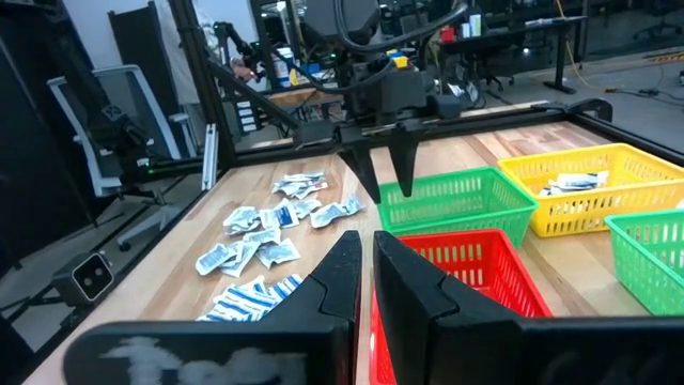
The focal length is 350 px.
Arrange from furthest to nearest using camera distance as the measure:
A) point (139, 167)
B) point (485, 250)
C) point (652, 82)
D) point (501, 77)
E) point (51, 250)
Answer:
point (501, 77) > point (652, 82) > point (51, 250) > point (139, 167) > point (485, 250)

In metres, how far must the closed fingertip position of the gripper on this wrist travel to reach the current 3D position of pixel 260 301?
0.263

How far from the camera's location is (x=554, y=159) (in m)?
0.433

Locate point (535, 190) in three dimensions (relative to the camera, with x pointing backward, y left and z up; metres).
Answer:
(-0.441, -0.251, 0.003)

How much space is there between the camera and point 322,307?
0.062 meters

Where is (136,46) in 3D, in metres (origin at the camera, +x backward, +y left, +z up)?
(-2.831, 1.683, 1.207)

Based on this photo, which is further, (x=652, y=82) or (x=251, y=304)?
(x=652, y=82)

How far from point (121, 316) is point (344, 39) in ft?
1.204

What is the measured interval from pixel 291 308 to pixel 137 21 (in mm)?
3463

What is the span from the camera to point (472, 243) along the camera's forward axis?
1.017 feet

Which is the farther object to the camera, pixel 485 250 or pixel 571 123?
pixel 571 123

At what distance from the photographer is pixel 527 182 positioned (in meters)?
0.443

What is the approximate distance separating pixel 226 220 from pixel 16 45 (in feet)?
8.943

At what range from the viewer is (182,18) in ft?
2.152

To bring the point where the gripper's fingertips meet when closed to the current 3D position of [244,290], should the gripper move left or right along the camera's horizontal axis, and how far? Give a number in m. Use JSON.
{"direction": "left", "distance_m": 0.109}

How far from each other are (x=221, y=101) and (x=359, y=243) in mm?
719

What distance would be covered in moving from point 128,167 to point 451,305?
91.9 centimetres

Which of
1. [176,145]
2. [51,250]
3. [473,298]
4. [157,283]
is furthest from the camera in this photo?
[51,250]

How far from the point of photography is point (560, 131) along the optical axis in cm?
65.0

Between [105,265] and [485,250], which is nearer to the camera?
[485,250]

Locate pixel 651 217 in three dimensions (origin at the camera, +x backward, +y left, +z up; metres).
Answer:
(-0.286, -0.260, -0.021)

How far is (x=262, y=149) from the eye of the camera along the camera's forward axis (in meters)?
0.820

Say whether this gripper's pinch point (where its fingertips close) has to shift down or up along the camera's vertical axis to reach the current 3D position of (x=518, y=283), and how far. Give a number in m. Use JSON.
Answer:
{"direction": "down", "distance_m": 0.050}

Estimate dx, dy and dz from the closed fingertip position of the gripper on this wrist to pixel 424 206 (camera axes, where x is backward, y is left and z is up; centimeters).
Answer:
(-34.5, -10.0, 0.0)

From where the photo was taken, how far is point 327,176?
2.093 ft

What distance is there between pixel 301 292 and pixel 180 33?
749 millimetres

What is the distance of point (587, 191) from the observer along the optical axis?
337 millimetres
